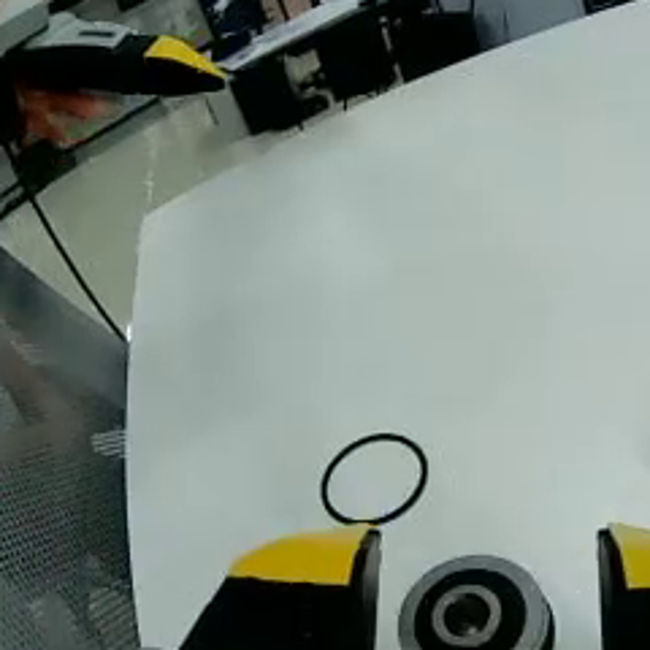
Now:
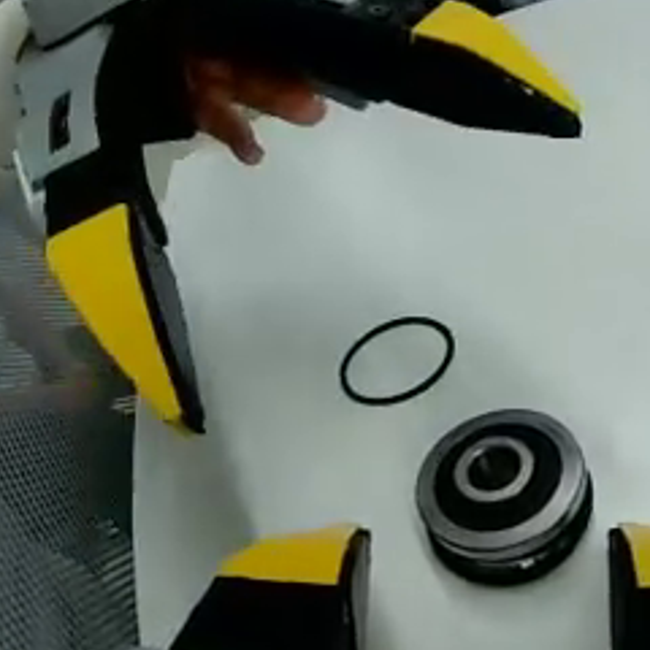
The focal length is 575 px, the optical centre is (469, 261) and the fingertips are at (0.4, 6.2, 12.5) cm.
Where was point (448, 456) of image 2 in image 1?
[425, 598]
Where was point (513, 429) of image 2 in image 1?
[482, 576]
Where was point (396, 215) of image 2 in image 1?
[365, 310]
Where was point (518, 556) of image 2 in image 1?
out of view
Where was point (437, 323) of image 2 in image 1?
[410, 442]
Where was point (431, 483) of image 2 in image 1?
[412, 621]
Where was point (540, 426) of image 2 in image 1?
[506, 573]
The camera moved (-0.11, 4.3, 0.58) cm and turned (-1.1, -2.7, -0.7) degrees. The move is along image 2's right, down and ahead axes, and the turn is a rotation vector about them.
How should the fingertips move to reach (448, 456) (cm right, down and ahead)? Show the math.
Match in image 1: (425, 598)
Lens distortion: too large to triangulate
Estimated depth ≈ 13.7 cm
Right of the camera ≈ -0.5 cm
Down from the camera ≈ 4.8 cm
Offset = (right, down, depth) - fingertips = (-0.5, 4.8, 13.7) - (0.4, 6.2, 12.5) = (-0.9, -1.4, 1.2) cm
Between the fingers? maybe
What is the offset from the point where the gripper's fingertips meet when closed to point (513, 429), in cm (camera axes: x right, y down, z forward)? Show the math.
Match in image 1: (482, 576)
Lens distortion: too large to triangulate
Estimated depth ≈ 13.7 cm
Right of the camera = (x - centre x) · depth / focal length = (513 - 469) · 13.7 / 575 = 1.0 cm
Down from the camera = (y - centre y) · depth / focal length = (429 - 261) · 13.7 / 575 = 4.0 cm
Offset = (right, down, depth) - fingertips = (1.0, 4.0, 13.7) - (0.4, 6.2, 12.5) = (0.6, -2.2, 1.2) cm
Between the fingers? no
